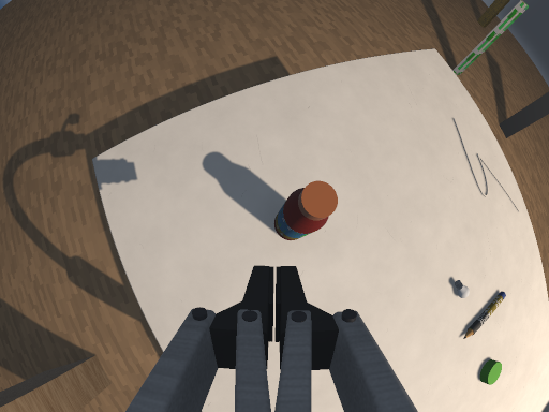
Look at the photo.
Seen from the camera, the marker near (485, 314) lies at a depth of 0.317 meters.
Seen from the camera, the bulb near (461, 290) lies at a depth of 0.319 meters.
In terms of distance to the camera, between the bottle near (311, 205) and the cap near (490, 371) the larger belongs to the cap.
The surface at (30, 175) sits 0.925 meters from the camera.
